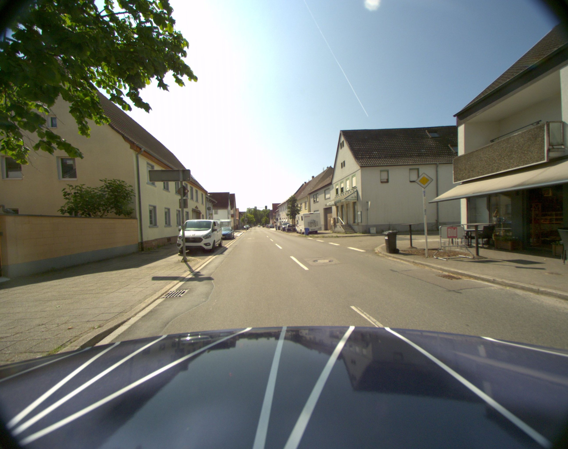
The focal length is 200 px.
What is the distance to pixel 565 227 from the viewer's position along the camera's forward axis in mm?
6334

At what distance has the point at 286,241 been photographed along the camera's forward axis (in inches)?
729

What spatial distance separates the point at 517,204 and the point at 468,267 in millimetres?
4055

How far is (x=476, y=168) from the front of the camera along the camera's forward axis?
8611 mm

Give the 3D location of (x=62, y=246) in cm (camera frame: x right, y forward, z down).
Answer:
(-852, 762, 77)

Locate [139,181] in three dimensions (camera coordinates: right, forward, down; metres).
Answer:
(-9.31, 12.76, -2.87)

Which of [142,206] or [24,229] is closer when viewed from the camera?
[24,229]

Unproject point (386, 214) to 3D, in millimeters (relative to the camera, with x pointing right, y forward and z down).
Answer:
(10324, 20303, -1238)

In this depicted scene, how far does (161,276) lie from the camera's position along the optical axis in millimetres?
6674

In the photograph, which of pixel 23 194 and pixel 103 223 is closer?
pixel 103 223

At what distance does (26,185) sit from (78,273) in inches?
371

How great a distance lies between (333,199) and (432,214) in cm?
1195

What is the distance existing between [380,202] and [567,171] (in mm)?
14653

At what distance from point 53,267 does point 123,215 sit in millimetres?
4554

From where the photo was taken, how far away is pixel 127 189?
474 inches

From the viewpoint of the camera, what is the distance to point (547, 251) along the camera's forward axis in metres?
7.40

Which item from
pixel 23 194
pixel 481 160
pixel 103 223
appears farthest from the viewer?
pixel 23 194

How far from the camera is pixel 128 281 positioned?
20.2 feet

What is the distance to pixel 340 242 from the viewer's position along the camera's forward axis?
50.2 feet

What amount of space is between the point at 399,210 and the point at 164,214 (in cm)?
2222

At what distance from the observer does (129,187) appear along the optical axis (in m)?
12.1

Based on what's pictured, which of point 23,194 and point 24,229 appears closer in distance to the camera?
point 24,229

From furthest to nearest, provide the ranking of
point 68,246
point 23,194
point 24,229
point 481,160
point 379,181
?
point 379,181, point 23,194, point 481,160, point 68,246, point 24,229
